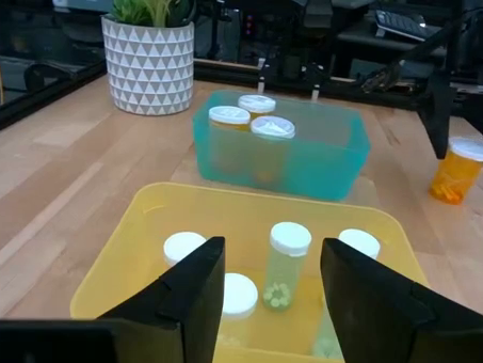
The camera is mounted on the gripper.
- What's the actual width across the small bottle at x=290, y=235?
- Roughly 2.1 cm
- How far from the camera would you say the green plant is?
- Roughly 46.8 cm
- If you measured from the camera, would the small bottle at x=290, y=235 or the yellow bin be closer?
- The small bottle
- How far are the yellow bin at x=172, y=207 and the small bottle at x=290, y=235 from each other?
- Roughly 9.4 cm
